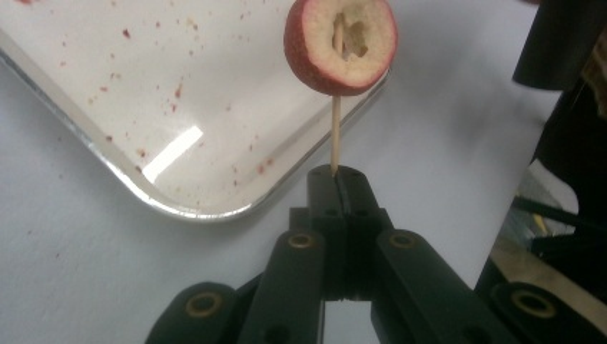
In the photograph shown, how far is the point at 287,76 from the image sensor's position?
153 mm

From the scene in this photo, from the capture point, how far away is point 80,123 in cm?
10.5

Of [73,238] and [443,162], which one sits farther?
[443,162]

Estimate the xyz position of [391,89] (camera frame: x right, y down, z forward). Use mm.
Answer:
(53, -50, 188)

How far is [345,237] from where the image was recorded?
7.9cm

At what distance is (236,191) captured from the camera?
0.124 m

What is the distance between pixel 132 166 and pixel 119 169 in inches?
0.61

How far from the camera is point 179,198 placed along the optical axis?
0.374ft

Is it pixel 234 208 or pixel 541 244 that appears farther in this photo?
pixel 541 244

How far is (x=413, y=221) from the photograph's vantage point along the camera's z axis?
163 mm

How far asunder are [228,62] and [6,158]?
0.285ft

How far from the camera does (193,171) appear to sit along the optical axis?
11.9cm

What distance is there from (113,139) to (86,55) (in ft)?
0.115

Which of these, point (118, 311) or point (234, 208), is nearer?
point (118, 311)

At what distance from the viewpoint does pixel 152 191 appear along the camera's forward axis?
0.354ft

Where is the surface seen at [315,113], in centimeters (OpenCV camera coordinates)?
(0.6, -2.9, 15.4)

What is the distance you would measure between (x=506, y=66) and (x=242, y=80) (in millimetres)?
240
